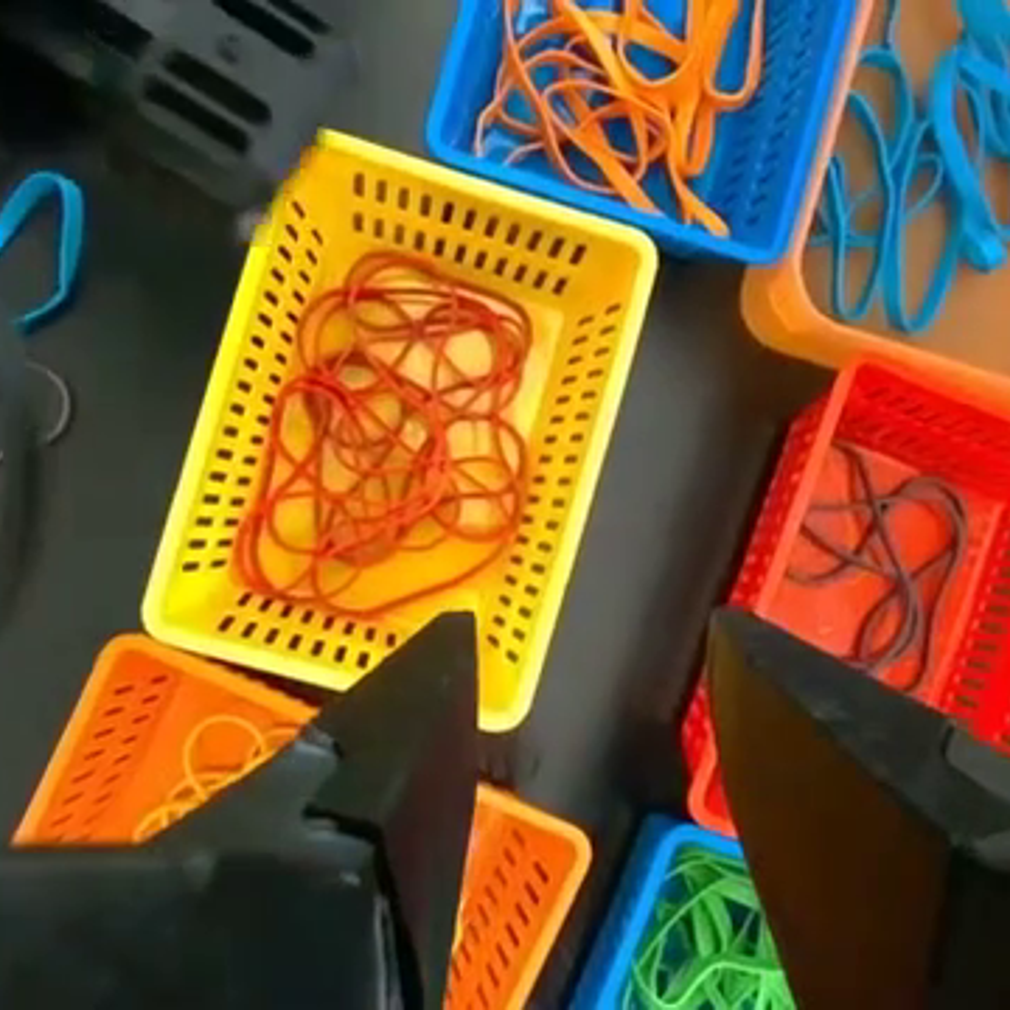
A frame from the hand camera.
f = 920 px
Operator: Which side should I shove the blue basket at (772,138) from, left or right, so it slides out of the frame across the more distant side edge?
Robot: Right
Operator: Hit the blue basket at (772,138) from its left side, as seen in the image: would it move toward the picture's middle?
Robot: No
